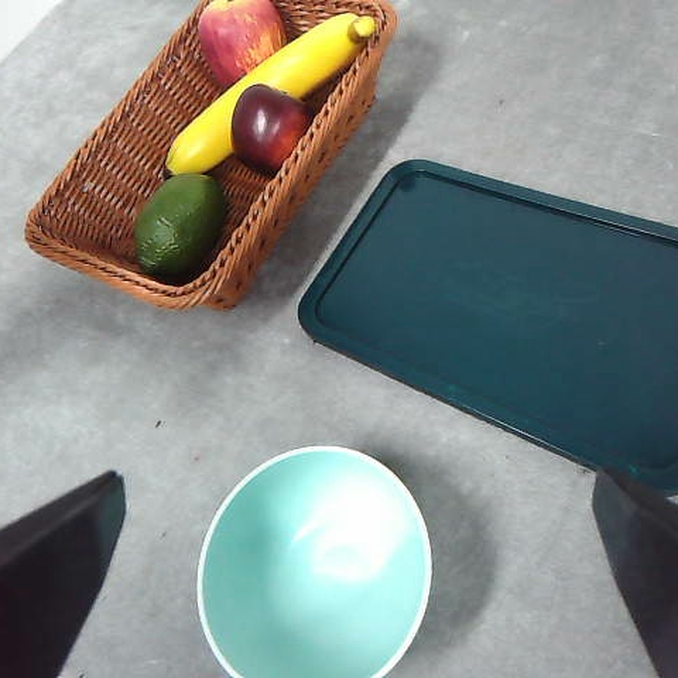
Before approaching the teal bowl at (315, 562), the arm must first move 3 cm to the left and 18 cm down.
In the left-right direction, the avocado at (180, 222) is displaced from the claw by 13 cm to the left.
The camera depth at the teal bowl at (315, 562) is 37 cm.
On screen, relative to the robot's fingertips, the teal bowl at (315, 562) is lower.
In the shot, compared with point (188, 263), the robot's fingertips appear lower.
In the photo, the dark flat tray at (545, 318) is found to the right of the gripper.
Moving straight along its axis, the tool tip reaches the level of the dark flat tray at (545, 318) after 27 cm.
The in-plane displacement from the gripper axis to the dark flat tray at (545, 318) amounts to 12 cm to the right and 6 cm down.
